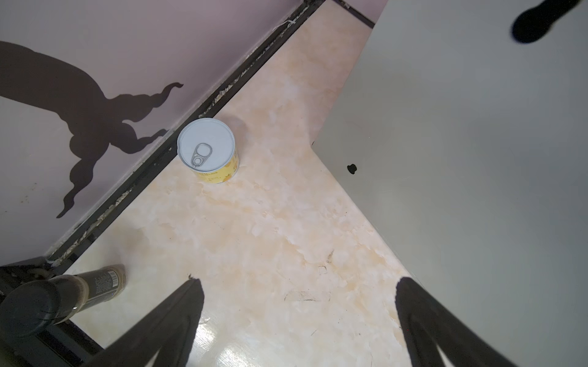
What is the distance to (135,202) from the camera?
0.30 meters

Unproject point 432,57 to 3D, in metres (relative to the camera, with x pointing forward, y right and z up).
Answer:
(0.140, 0.093, 0.075)

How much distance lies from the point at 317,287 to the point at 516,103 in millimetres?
291

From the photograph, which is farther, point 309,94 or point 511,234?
point 309,94

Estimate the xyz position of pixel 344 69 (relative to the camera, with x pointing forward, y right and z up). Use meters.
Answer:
(0.433, 0.099, 0.207)

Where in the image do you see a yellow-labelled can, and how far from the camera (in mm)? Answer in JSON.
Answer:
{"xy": [208, 150], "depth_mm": 280}

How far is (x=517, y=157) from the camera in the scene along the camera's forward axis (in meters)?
0.13

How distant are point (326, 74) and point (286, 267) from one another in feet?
1.15

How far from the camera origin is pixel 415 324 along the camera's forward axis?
0.266 ft

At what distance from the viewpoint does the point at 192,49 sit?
13.04 inches

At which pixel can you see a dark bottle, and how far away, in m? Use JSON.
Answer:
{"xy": [80, 292], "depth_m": 0.203}

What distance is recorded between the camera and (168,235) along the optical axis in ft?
0.97

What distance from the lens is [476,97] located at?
0.13m

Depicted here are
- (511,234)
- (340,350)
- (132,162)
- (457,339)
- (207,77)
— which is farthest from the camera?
(207,77)

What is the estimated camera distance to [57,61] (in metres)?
0.20

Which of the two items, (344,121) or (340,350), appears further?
(340,350)

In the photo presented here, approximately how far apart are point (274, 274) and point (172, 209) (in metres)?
0.18

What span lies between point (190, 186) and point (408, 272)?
0.37 m

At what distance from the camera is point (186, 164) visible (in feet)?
0.89
